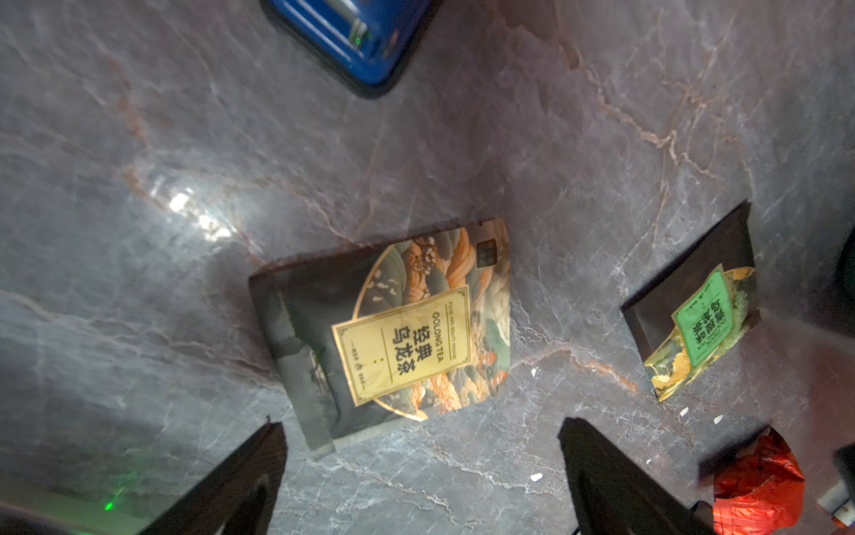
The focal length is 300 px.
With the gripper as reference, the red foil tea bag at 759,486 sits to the right.
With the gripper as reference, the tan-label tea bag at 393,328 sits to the left.
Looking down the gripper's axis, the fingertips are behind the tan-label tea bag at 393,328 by 2.6 cm.
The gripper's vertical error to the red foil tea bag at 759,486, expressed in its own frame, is 14.9 cm down.
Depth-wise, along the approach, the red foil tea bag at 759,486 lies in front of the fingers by 6.7 cm.
